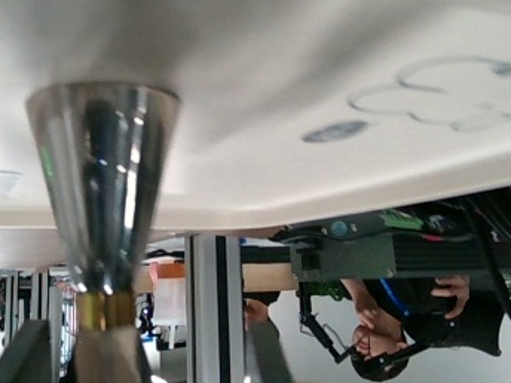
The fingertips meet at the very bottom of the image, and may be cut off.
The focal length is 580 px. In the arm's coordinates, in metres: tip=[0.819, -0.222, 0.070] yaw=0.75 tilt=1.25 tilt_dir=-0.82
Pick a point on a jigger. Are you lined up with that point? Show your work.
Jigger: pixel (104, 132)
Going straight down, the gripper lands at: (139, 131)
Gap right in the image: about -0.005 m
Gap up in the image: about 0.044 m
Image right, in the arm's axes = (cos(yaw), sin(yaw)) = (cos(0.75), sin(0.75)) = (0.732, 0.682)
Image up, in the arm's axes = (-sin(yaw), cos(yaw)) = (-0.682, 0.732)
Move = gap right * image right + gap up * image up = -0.005 * (0.732, 0.682) + 0.044 * (-0.682, 0.732) = (-0.034, 0.029) m
Goal = tip + move = (0.819, -0.222) + (-0.034, 0.029) = (0.785, -0.193) m
Length of the move = sqrt((-0.034)^2 + 0.029^2) = 0.045 m
Lined up (within 0.02 m)? 0.045 >= 0.02, so no
